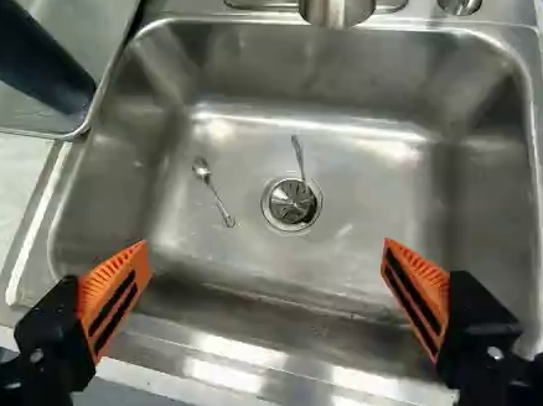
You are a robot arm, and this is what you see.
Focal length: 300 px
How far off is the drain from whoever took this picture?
Around 559 mm.

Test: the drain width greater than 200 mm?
nope

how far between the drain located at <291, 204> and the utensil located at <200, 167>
Approximately 193 mm.

